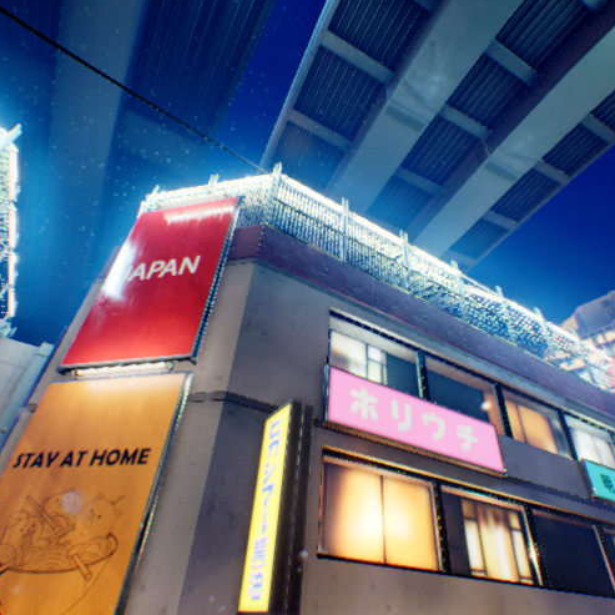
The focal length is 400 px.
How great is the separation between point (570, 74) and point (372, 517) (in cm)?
1746

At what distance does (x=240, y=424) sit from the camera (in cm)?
619

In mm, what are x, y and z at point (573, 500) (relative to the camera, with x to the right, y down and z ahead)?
(6473, 4704, 9389)

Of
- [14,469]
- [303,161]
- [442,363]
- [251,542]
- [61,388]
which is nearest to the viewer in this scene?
[251,542]

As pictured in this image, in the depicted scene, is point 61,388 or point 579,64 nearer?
point 61,388

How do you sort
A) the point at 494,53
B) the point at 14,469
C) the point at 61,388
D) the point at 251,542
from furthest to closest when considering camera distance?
the point at 494,53 → the point at 61,388 → the point at 14,469 → the point at 251,542

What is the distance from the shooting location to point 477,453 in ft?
27.3

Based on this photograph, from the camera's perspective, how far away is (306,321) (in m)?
8.01

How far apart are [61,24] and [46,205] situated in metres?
10.6

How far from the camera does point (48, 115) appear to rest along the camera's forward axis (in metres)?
21.3

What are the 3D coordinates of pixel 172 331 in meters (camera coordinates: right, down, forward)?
(-2.36, 0.42, 7.19)

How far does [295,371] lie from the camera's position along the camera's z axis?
7.23 m

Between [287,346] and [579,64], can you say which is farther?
[579,64]

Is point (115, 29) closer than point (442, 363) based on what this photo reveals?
No

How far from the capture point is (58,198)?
23.5 meters

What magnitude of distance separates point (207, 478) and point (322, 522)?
2.33 meters

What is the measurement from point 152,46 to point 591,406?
73.9 ft

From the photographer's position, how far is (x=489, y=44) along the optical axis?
1441 cm

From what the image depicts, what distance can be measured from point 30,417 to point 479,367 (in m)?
9.80

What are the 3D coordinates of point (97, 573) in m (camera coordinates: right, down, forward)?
(-2.51, 3.20, 4.96)

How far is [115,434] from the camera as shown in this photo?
615cm

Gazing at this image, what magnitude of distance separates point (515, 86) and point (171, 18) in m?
15.1

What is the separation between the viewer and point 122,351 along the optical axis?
23.6 ft
